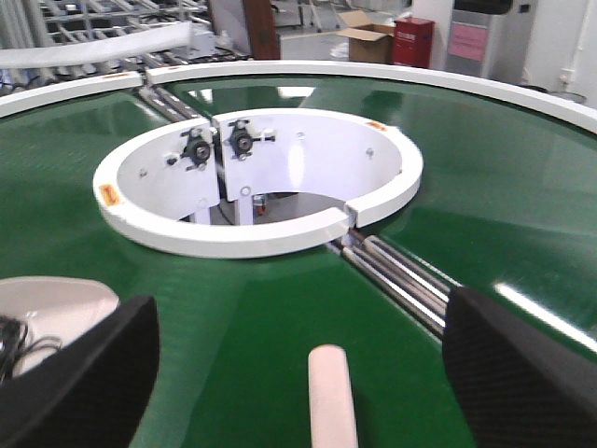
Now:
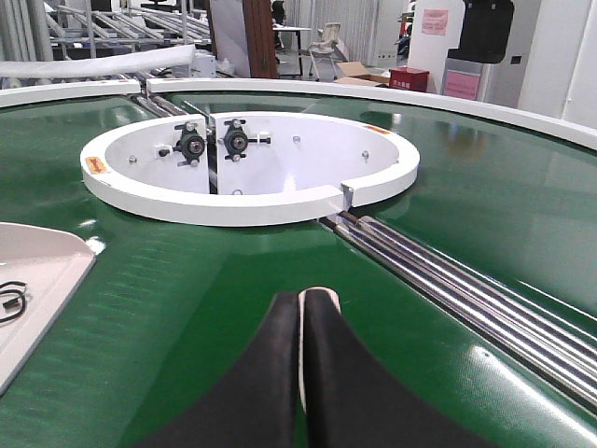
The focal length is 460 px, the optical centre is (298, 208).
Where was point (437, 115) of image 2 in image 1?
[439, 93]
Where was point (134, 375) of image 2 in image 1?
[168, 434]
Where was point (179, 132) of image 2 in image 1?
[185, 138]
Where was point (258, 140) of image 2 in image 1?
[263, 139]
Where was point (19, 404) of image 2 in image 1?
out of view
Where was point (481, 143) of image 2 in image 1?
[485, 131]
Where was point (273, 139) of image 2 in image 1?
[278, 137]
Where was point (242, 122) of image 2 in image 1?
[246, 122]
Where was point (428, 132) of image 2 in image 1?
[432, 119]
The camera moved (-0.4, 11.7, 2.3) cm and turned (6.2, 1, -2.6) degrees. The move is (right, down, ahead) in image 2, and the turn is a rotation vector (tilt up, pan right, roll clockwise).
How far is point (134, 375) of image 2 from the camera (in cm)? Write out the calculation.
Match in image 1: (168, 434)
Lens distortion: small
Without the rotation = (168, 434) rotated by (-6.2, -1, 2.6) degrees = (139, 494)
Shift in y = 494 − 375 = 119 px
Pixels from centre = 494 − 208 = 286 px
Depth = (focal length × move down − pixels from centre × move ahead) / shift = (460 × 11.7 − 286 × 2.3) / 119 = (5382 − 657.8) / 119 = 4724.2 / 119 = 39.7 cm
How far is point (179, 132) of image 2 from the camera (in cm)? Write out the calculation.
Match in image 1: (185, 138)
Lens distortion: small
Without the rotation = (185, 138) rotated by (-6.2, -1, 2.6) degrees = (180, 183)
Shift in y = 183 − 132 = 51 px
Pixels from centre = 183 − 208 = -25 px
Depth = (focal length × move down − pixels from centre × move ahead) / shift = (460 × 11.7 − (-25) × 2.3) / 51 = (5382 − (-57.5)) / 51 = 5439.5 / 51 = 106.7 cm
